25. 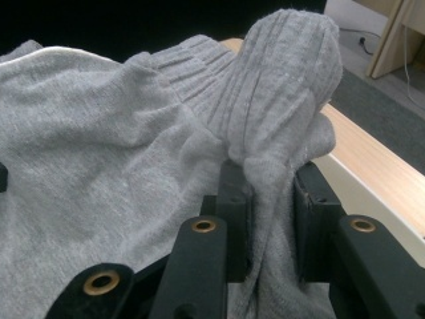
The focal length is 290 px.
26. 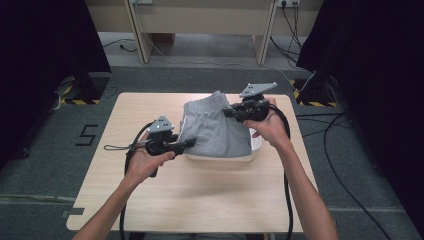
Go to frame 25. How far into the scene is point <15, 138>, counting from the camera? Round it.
5 inches
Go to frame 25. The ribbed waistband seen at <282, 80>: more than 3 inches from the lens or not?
yes
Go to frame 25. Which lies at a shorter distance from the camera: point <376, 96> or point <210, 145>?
point <210, 145>
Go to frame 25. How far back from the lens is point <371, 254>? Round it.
2 inches
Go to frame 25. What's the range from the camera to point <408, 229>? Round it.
9 inches
